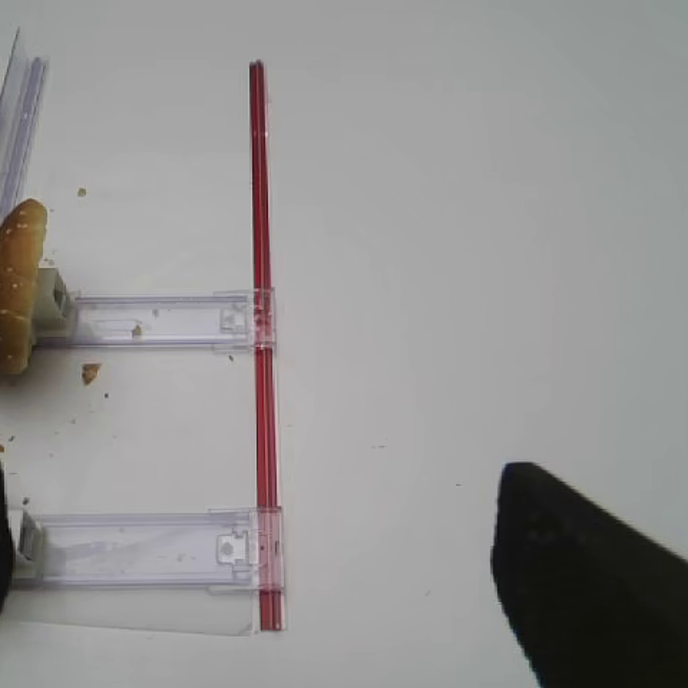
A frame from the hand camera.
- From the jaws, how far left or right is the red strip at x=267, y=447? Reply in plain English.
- With respect to the gripper tips, the lateral displacement of the red strip at x=267, y=447 is 0.9 centimeters to the right.
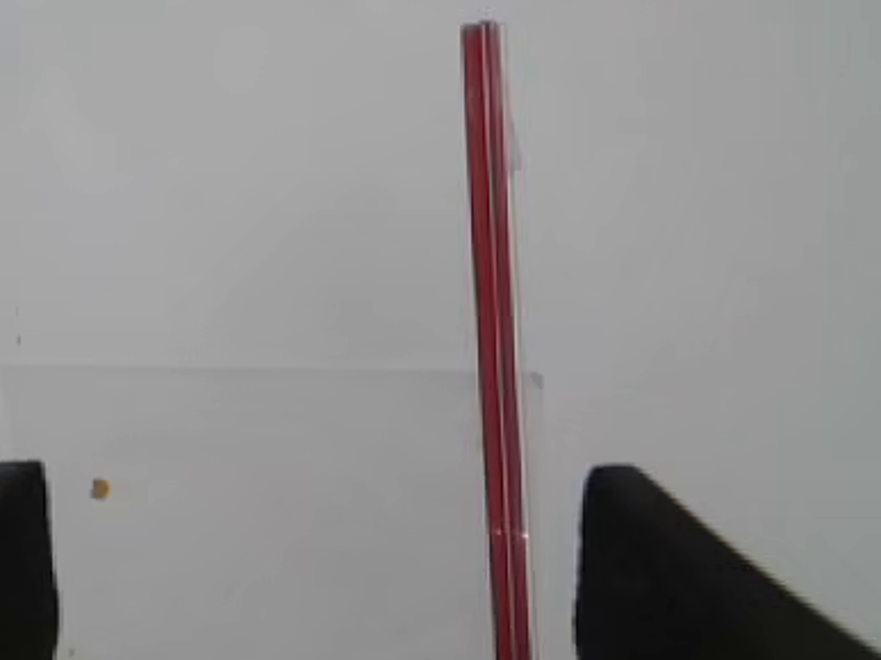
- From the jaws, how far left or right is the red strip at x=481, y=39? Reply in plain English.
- With respect to the gripper tips, the lateral displacement of the red strip at x=481, y=39 is 4.8 centimeters to the right.
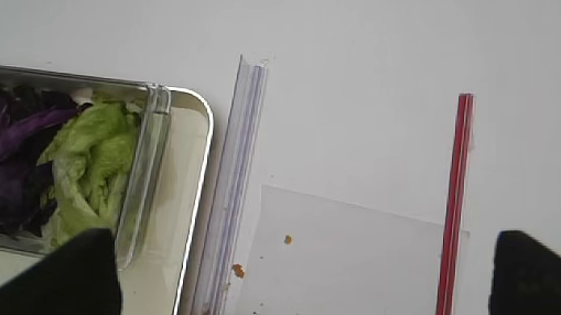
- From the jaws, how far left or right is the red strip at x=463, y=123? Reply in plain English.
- With respect to the gripper tips, the lateral displacement of the red strip at x=463, y=123 is 12.1 centimeters to the right.
